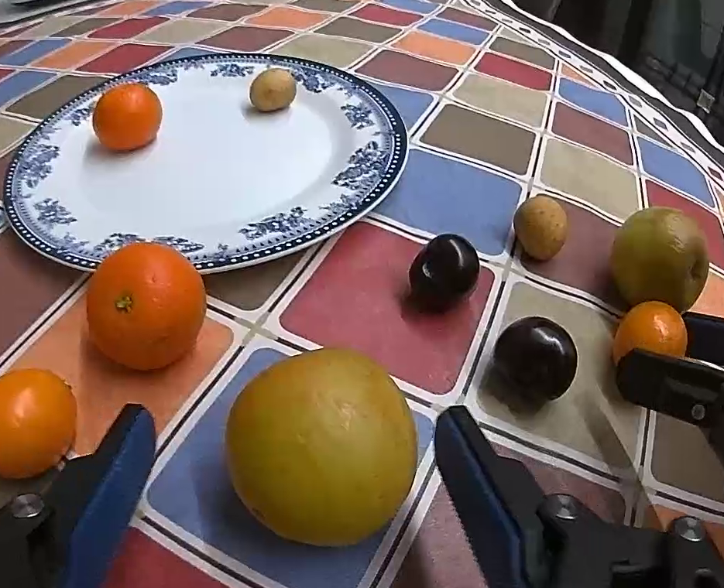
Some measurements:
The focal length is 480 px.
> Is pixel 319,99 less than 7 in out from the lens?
No
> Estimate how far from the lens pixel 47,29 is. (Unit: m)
That's 0.420 m.
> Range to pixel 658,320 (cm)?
Somewhere near 15.4 cm.
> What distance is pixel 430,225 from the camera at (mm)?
Roughly 214 mm from the viewpoint.
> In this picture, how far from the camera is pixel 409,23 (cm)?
About 43.8 cm from the camera.
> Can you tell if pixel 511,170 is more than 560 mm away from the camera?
No
